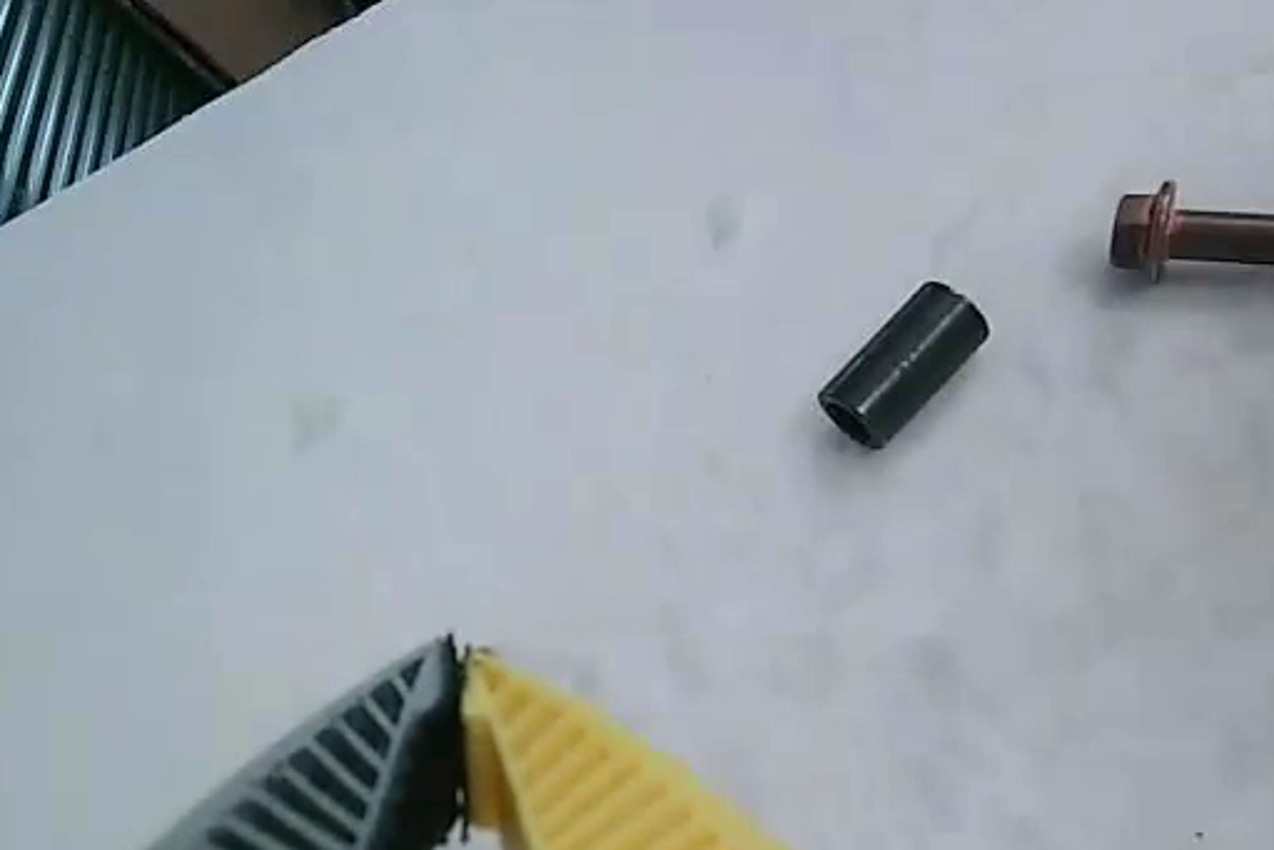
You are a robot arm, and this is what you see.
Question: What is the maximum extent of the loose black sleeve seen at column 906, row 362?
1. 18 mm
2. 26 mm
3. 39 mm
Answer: 3. 39 mm

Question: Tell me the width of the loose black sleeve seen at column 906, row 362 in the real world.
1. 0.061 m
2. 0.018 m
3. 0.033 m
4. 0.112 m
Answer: 2. 0.018 m

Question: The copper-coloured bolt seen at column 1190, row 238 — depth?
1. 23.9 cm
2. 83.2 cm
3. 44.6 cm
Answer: 1. 23.9 cm

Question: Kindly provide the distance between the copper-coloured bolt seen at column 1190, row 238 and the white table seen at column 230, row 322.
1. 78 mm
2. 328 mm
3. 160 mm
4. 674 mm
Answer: 2. 328 mm

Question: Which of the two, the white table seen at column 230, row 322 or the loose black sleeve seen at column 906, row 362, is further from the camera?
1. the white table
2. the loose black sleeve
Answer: 1. the white table

